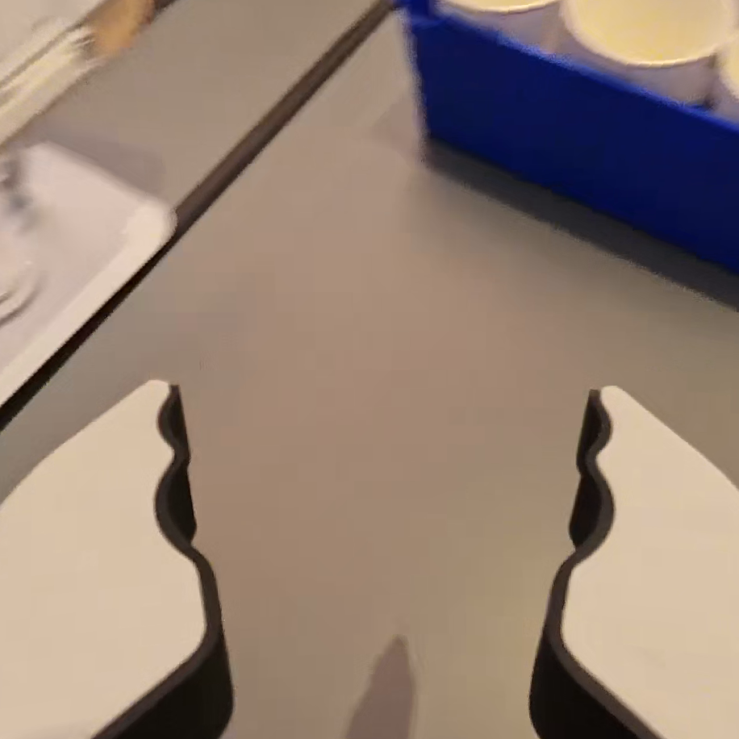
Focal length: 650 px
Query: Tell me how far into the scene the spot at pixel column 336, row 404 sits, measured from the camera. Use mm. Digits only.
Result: 385
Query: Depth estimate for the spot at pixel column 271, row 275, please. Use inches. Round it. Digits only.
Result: 17
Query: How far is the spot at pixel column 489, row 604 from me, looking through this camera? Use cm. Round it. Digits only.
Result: 32
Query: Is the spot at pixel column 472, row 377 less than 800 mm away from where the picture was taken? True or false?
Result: True
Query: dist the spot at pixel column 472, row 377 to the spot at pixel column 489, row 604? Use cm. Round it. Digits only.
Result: 13
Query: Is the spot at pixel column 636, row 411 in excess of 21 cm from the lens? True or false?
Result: False
